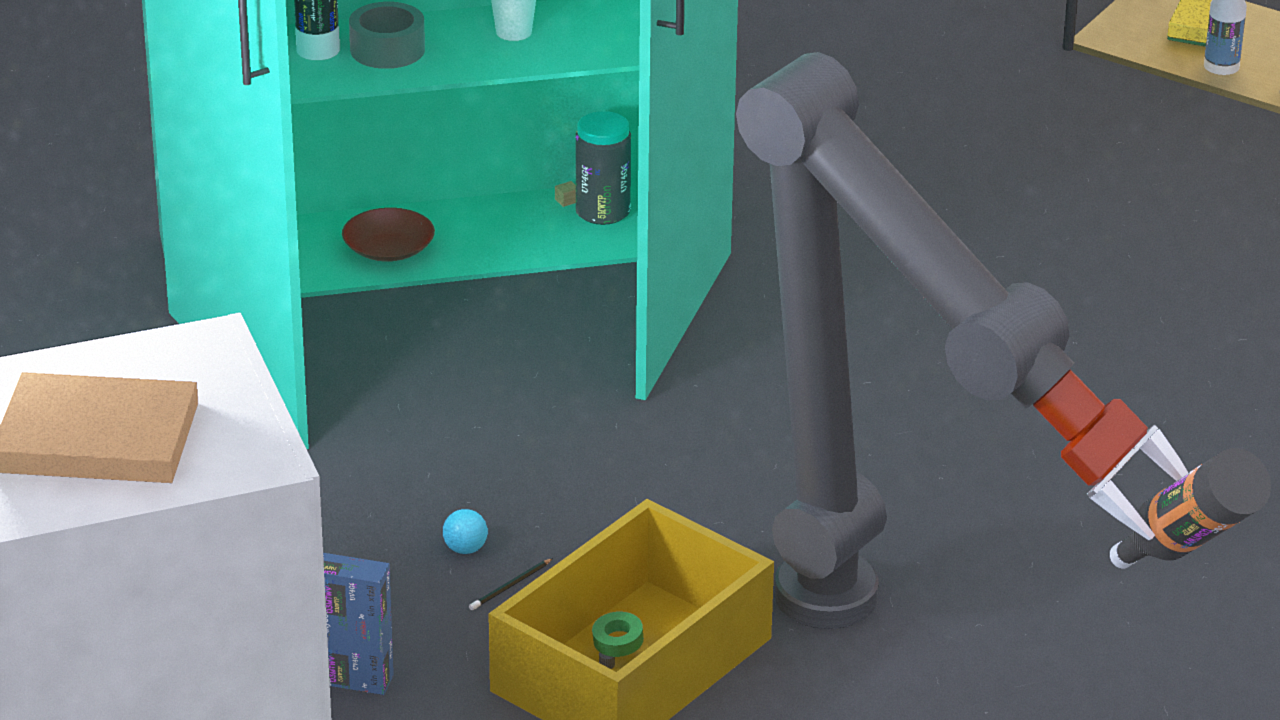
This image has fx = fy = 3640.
Question: what is distance of the pencil located at (x=509, y=584) to the camera
Answer: 4.57 m

Question: what is distance of the box located at (x=96, y=426) to the camera
Answer: 3.75 m

Question: what is distance of the ball located at (x=465, y=531) to the camera
Answer: 4.60 m

Question: what is distance of the point at (x=740, y=614) to the camera
Answer: 4.42 m

Question: what is distance of the point at (x=432, y=157) to the camera
Answer: 5.28 m

